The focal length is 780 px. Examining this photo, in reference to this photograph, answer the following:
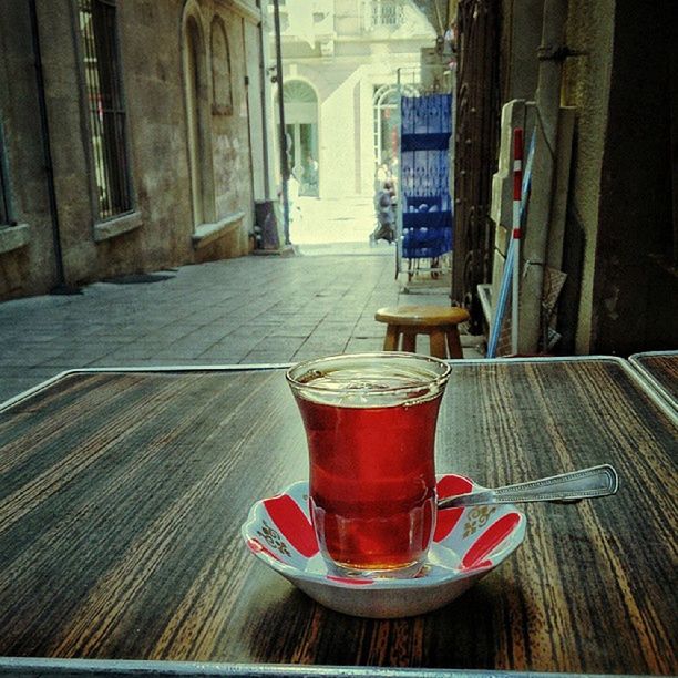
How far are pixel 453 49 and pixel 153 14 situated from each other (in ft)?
12.4

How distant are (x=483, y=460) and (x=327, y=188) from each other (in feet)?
85.7

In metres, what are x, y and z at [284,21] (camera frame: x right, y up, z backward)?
(-1.74, 10.07, -24.83)

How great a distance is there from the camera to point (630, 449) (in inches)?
42.9

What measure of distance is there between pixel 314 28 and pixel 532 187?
23422 mm

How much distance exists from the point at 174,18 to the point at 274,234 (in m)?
5.04

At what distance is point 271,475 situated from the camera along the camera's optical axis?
106cm

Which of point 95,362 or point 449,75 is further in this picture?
point 449,75

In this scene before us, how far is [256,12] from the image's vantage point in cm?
1497

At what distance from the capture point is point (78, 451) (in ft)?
3.85

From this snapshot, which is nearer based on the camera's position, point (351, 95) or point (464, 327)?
point (464, 327)

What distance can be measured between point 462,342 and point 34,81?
4.53m

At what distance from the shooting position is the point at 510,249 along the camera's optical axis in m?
3.56

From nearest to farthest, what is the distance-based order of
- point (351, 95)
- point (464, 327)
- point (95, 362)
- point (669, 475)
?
point (669, 475), point (95, 362), point (464, 327), point (351, 95)

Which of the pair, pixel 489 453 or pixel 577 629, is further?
pixel 489 453

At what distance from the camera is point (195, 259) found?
37.8ft

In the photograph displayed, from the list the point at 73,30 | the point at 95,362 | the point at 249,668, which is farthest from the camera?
the point at 73,30

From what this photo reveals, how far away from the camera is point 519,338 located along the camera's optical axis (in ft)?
11.8

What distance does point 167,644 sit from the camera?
68 cm

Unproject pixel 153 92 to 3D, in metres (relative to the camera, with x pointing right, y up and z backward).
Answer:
(-2.33, 3.09, -9.82)

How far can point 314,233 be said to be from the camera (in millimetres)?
20703

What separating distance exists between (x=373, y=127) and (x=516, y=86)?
74.1 feet

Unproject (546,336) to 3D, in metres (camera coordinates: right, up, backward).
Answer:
(0.96, 0.01, -3.61)
